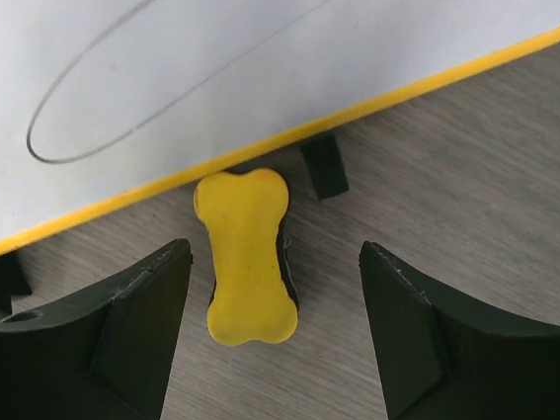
| the eraser camera distance (metres) | 0.155 |
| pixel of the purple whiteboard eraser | No purple whiteboard eraser visible. |
| the spot at pixel (204,45) distance from lens (metres) | 0.118 |
